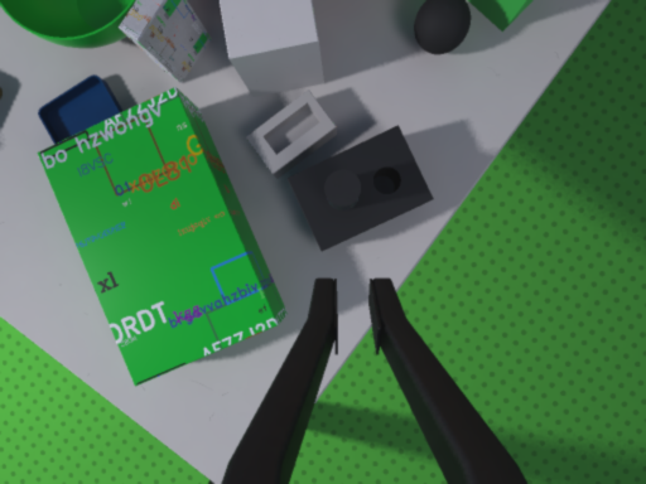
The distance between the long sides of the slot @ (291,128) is 1.9 cm.
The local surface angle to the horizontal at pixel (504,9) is 90°.
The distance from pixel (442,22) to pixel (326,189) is 15.6 cm.
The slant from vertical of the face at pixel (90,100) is 90°.
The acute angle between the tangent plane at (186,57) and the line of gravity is 0°.
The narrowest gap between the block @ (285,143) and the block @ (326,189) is 1.3 cm.
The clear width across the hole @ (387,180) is 2.1 cm.
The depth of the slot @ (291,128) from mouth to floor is 1.0 cm.
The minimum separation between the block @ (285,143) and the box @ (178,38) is 8.4 cm.
